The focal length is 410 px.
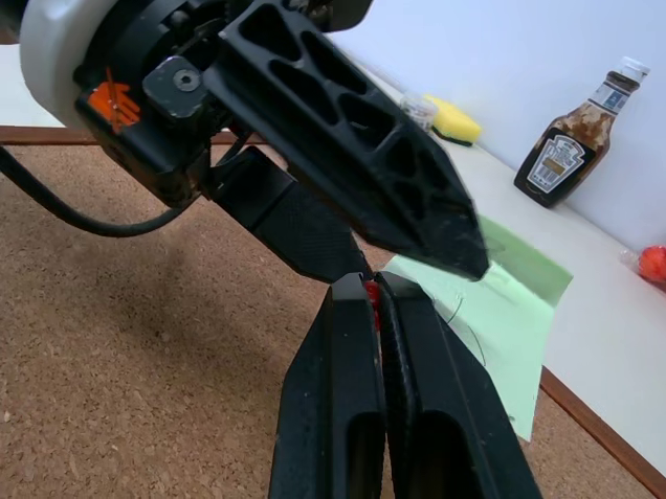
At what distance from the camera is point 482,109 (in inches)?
27.10

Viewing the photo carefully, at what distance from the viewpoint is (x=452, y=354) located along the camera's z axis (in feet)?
0.227

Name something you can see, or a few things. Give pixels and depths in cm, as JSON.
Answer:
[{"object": "tiny red pushpin", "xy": [371, 292], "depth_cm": 8.0}]

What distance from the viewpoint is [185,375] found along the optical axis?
0.169 metres

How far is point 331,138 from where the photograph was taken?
82mm

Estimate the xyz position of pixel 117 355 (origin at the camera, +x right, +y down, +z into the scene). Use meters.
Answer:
(-0.087, 0.043, 0.164)

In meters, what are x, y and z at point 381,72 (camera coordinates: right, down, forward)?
(0.096, -0.349, 0.807)

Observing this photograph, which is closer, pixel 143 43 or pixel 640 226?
pixel 143 43

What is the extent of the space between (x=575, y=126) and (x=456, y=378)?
595mm

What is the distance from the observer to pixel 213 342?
186mm

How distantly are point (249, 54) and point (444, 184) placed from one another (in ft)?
0.156

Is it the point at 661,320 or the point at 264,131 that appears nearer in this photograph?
the point at 264,131

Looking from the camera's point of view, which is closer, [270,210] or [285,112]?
[285,112]

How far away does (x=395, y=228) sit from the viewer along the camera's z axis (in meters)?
0.088

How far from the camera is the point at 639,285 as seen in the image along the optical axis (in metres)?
0.481

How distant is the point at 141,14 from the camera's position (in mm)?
93

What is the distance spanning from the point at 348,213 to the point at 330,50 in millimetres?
33

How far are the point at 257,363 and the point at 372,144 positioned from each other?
0.133 meters
